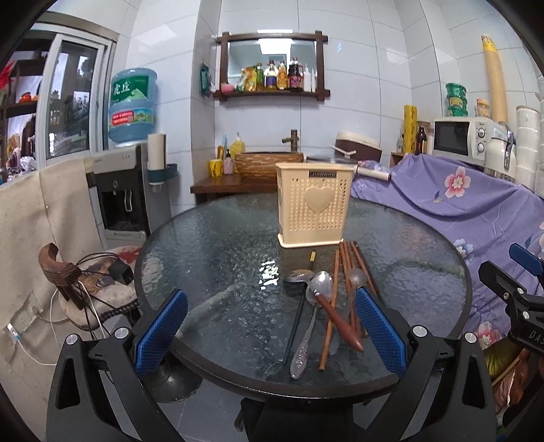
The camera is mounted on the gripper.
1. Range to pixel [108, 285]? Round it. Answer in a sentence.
I'd estimate 41 cm.
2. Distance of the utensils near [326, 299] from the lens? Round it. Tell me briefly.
Approximately 26 cm.
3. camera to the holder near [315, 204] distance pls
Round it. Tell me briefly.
38 cm, roughly.
